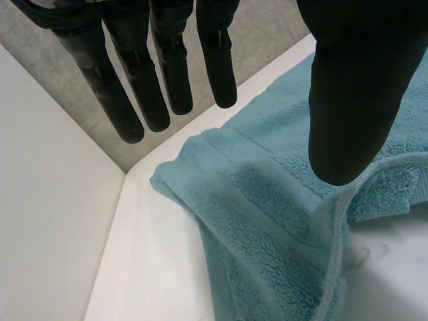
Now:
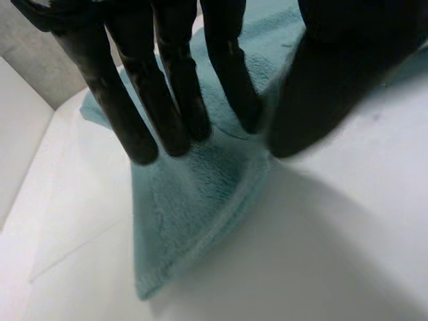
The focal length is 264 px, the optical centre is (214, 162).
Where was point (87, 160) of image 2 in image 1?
[160, 236]
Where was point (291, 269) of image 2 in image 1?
out of view
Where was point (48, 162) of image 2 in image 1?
[124, 232]
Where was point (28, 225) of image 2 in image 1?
[110, 303]
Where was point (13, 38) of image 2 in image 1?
[95, 117]
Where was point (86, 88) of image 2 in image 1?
[152, 152]
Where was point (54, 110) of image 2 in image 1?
[125, 173]
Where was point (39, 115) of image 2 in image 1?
[114, 181]
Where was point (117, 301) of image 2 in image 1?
out of view
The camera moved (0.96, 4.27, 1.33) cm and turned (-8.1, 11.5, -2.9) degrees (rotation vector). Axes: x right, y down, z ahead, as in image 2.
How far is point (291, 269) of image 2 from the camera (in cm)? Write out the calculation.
Match in image 1: out of view, so can't triangulate
Estimated depth: about 11.0 cm
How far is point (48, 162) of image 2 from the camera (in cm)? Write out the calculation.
Match in image 1: (124, 232)
Lens distortion: small
Without the rotation = (124, 232) rotated by (8.1, -11.5, 2.9) degrees = (60, 192)
Shift in y = 192 - 162 = 30 px
Pixels from centre = 192 - 162 = 30 px
Depth = (focal length * move down - pixels from centre * move ahead) / shift = (264 * 4.27 - 30 * 1.33) / 30 = (1127.28 - 39.9) / 30 = 1087.38 / 30 = 36.2 cm
